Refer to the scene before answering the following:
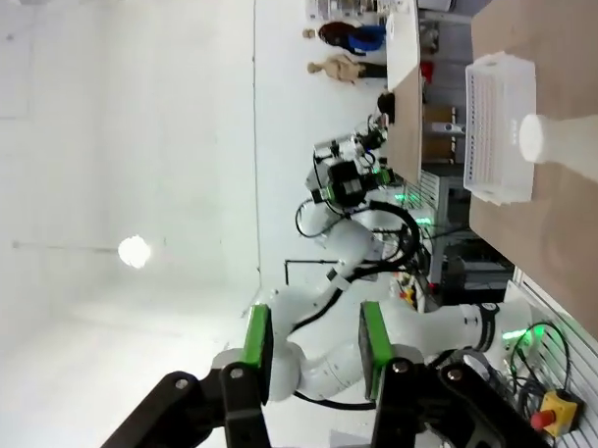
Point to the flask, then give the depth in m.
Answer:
[573,140], 0.421 m

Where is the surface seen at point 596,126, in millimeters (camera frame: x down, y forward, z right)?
(-139, 360, 418)

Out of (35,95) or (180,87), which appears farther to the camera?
(180,87)

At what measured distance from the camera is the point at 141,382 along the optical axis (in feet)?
9.058

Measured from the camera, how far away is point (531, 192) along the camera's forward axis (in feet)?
1.864

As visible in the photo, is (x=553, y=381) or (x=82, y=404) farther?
(x=82, y=404)

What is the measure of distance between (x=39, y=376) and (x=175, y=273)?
2.523 metres

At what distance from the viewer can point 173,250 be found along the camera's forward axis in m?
4.699

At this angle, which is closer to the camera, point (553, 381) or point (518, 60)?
point (518, 60)

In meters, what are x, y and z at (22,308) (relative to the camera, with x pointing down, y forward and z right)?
(0.965, 3.156, -3.224)

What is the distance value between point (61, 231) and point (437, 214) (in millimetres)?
4186

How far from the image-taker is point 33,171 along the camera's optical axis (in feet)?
10.825

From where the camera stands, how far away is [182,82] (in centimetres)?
406.7

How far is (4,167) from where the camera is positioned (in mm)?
2877

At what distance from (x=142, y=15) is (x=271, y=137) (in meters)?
2.424

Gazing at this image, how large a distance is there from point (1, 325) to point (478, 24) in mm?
4591

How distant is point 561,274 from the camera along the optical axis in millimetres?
461

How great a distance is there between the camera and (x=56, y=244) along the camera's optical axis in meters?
3.692
